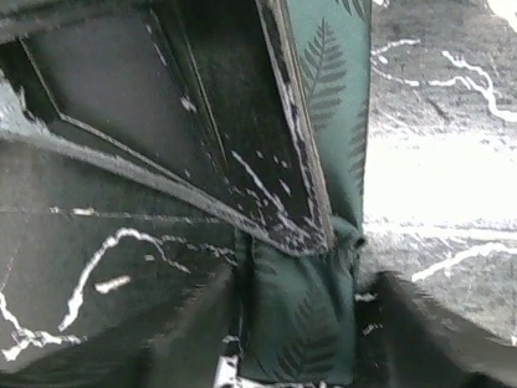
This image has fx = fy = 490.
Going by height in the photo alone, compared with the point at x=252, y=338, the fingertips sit higher.
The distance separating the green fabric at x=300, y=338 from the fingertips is 1.8 cm.
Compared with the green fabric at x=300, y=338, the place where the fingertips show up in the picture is higher.
